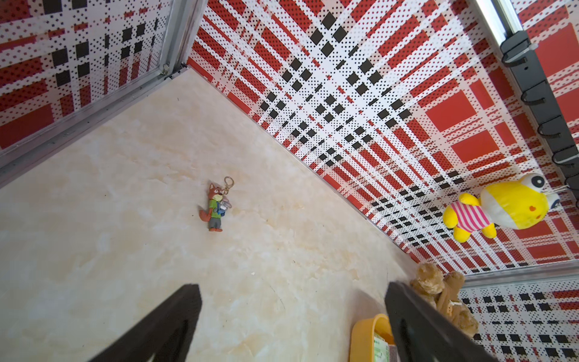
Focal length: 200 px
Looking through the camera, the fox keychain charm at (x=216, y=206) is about 357 millimeters away.
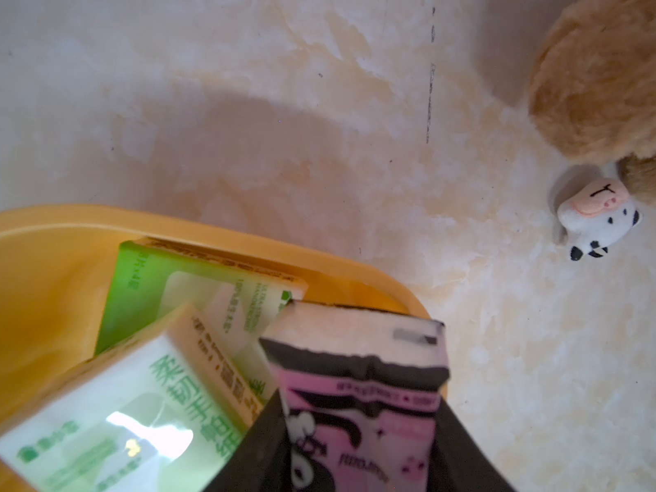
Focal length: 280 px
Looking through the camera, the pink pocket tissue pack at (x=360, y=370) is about 68 millimeters away.
